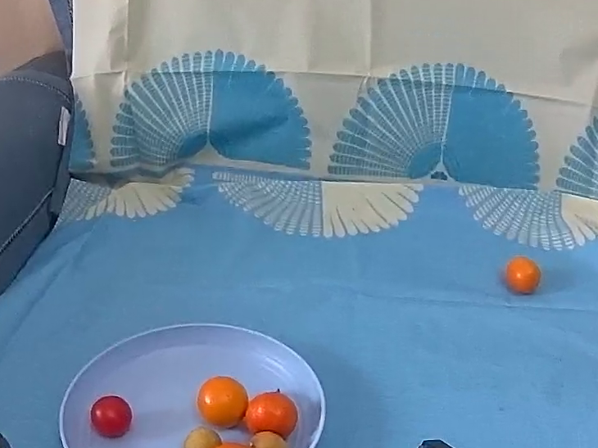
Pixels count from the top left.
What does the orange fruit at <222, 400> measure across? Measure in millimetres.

37

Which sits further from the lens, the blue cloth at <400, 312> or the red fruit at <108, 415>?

blue cloth

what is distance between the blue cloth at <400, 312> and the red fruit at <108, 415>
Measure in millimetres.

283

